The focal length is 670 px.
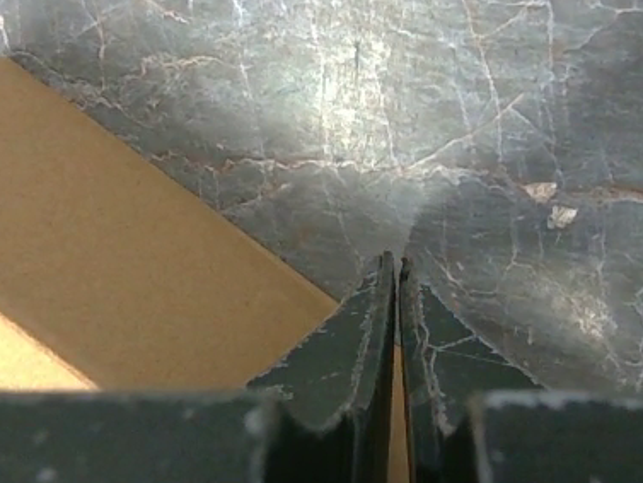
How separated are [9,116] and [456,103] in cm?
10.5

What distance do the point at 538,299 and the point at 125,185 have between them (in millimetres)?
102

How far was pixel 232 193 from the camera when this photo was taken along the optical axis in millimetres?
172

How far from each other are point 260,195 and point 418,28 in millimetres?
60

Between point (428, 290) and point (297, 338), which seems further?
point (297, 338)

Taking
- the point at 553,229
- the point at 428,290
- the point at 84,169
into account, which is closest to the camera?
the point at 428,290

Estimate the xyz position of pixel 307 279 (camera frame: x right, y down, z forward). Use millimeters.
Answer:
(-3, 9, 175)

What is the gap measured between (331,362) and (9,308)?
0.07 metres

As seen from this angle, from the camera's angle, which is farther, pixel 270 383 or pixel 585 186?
pixel 585 186

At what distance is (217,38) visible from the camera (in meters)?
0.15

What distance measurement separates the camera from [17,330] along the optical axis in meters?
0.13

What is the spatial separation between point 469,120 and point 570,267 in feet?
0.13

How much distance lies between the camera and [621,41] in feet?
0.38

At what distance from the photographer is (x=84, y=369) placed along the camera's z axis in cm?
12.7

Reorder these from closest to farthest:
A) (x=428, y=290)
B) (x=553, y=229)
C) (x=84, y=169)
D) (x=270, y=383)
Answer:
(x=270, y=383), (x=428, y=290), (x=553, y=229), (x=84, y=169)

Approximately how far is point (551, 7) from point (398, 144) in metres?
0.04

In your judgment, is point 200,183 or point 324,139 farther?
point 200,183

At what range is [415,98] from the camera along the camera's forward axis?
140 mm

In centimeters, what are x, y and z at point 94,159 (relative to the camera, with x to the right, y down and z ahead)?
(-5.5, -2.0, 16.8)

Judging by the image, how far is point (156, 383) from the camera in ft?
0.43

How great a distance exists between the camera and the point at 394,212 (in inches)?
6.09

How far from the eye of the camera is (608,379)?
152 millimetres

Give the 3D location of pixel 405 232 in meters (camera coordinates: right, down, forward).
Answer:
(0.020, -0.002, 0.156)
